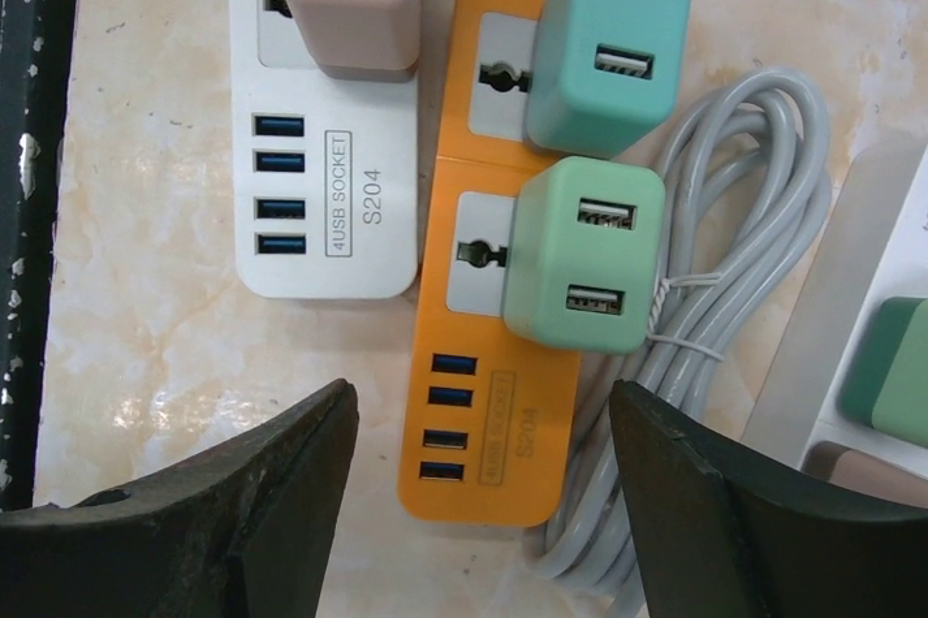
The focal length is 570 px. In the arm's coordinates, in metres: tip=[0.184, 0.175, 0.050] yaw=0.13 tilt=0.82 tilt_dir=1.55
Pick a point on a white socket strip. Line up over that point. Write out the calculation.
White socket strip: at (326, 181)
Going straight down, the gripper lands at: (479, 386)
Gap right in the image: about -0.042 m
Gap up in the image: about 0.056 m
Image right, in the arm's axes = (cos(yaw), sin(yaw)) = (cos(0.13), sin(0.13)) = (0.992, 0.130)
Image up, in the arm's axes = (-sin(yaw), cos(yaw)) = (-0.130, 0.992)
Move = gap right * image right + gap up * image up = -0.042 * (0.992, 0.130) + 0.056 * (-0.130, 0.992) = (-0.049, 0.050) m
New position = tip + move = (0.184, 0.175) + (-0.049, 0.050) = (0.135, 0.225) m
Length of the move = sqrt((-0.049)^2 + 0.050^2) = 0.070 m
Already lined up (within 0.02 m)? 0.070 >= 0.02, so no
